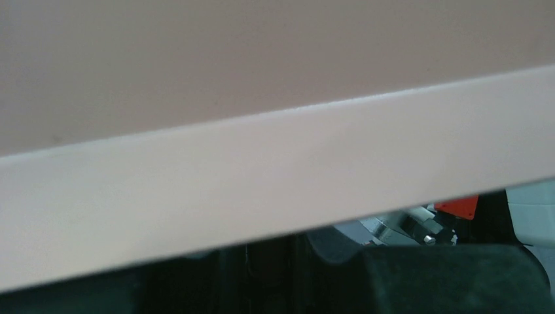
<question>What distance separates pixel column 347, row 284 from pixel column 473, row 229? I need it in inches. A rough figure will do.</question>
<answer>The Euclidean distance from pixel column 347, row 284 to pixel column 473, row 229 measures 8 inches.</answer>
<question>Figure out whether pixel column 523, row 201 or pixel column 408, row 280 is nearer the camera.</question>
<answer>Depth-wise, of pixel column 408, row 280 and pixel column 523, row 201, the nearer is pixel column 408, row 280.</answer>
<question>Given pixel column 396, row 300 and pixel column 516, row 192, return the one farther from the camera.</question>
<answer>Out of pixel column 396, row 300 and pixel column 516, row 192, the one further from the camera is pixel column 516, row 192.</answer>
